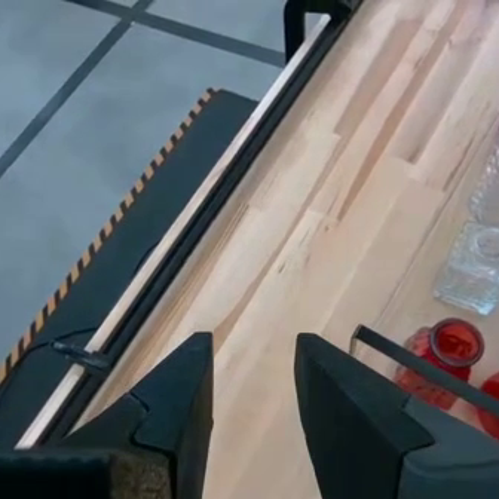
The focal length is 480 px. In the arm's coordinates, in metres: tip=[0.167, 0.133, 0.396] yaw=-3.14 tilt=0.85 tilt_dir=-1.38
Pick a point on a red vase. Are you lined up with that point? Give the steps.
Red vase: at (446, 343)
Spot straight below the gripper: (318, 483)
Error right in the picture ≈ 0.104 m
Error up in the picture ≈ 0.082 m
Picture right, in the arm's axes = (cos(yaw), sin(yaw)) = (cos(-3.14), sin(-3.14)) = (-1.000, -0.002)
Picture up, in the arm's axes = (-sin(yaw), cos(yaw)) = (0.002, -1.000)
Move = error right × picture right + error up × picture up = 0.104 × (-1.000, -0.002) + 0.082 × (0.002, -1.000) = (-0.104, -0.082) m
Target = tip + move = (0.167, 0.133) + (-0.104, -0.082) = (0.063, 0.051) m
Length of the move = √((-0.104)² + (-0.082)²) = 0.132 m
Lined up (within 0.02 m)? 0.132 ≥ 0.02, so no
